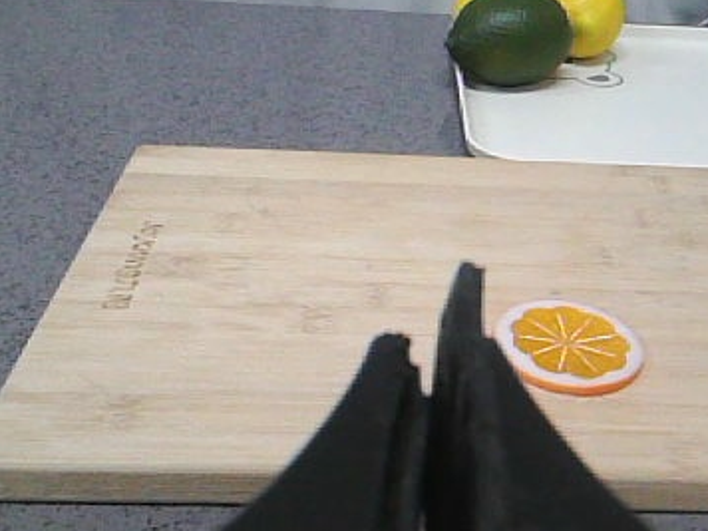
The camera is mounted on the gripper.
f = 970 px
[request] Give me the range from the camera to the cutting board at column 305, row 287.
1) 82 centimetres 2) 159 centimetres 3) 42 centimetres 4) 21 centimetres
[reply] 3) 42 centimetres
[request] Give me the range from the camera to the point at column 122, row 257.
1) 85 centimetres 2) 44 centimetres
[reply] 2) 44 centimetres
[request] Give me the range from the camera to the point at column 703, row 84.
1) 69 centimetres 2) 21 centimetres 3) 46 centimetres 4) 31 centimetres
[reply] 1) 69 centimetres
[request] Give me the range from the camera to the point at column 78, row 156.
1) 86 centimetres 2) 56 centimetres
[reply] 2) 56 centimetres
[request] Give me the range from the camera to the point at column 134, row 92.
1) 93 centimetres 2) 65 centimetres
[reply] 2) 65 centimetres
[request] Give me the range from the camera to the point at column 337, row 374.
1) 365 centimetres 2) 37 centimetres 3) 170 centimetres 4) 79 centimetres
[reply] 2) 37 centimetres
[request] Is the point at column 400, row 442 more than 7.1 centimetres from where the picture was taken?
1) Yes 2) No
[reply] 1) Yes
